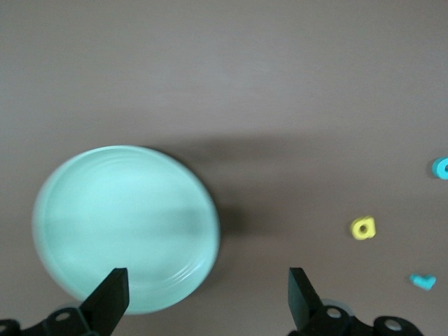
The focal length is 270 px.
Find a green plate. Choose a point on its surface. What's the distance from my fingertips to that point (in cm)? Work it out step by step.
Where the fingertips would meet: at (209, 273), depth ≈ 16.4 cm
Green plate: at (126, 227), depth ≈ 32.1 cm
Forward = object depth - fingertip depth = 32.1 - 16.4 = 15.7 cm
Right of the fingertips ≈ -10.8 cm
Down from the fingertips ≈ 0.5 cm
Distance = sqrt(forward^2 + right^2 + down^2) = sqrt(15.7^2 + (-10.8)^2 + 0.5^2) = 19.1 cm
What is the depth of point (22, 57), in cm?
28.9
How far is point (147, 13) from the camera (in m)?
0.28
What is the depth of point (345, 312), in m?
0.10
